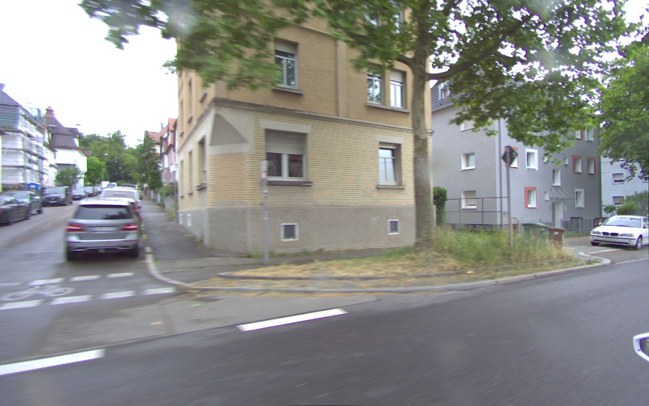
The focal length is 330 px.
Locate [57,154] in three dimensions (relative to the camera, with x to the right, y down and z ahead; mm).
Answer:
(-52853, -9651, 65415)

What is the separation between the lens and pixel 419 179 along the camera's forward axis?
859cm

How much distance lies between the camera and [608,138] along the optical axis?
2231cm

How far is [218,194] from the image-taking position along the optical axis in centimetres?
1165

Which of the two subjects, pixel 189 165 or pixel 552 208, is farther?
pixel 552 208

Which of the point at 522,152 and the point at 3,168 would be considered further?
the point at 3,168

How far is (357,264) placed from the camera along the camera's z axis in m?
7.44

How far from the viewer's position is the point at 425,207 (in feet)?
28.0

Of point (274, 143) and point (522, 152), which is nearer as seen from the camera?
point (274, 143)

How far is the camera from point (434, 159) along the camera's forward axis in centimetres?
2738

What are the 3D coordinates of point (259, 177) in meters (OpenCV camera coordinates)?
(-2.33, -0.93, 11.54)

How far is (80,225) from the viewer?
9419mm

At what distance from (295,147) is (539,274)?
337 inches

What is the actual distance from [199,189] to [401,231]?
8692 millimetres

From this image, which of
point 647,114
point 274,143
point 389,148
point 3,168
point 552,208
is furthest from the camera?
point 3,168

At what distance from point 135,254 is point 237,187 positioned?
12.3 feet

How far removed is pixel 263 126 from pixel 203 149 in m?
2.41

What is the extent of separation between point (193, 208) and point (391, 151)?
33.6 ft

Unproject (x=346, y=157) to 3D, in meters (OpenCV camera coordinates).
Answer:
(0.81, -1.84, 13.46)

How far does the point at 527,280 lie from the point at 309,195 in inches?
300

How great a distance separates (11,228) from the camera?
14.9 meters

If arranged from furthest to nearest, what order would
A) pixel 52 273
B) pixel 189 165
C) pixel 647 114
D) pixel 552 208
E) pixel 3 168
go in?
pixel 3 168, pixel 552 208, pixel 647 114, pixel 189 165, pixel 52 273

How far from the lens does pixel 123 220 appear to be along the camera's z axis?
9.99m
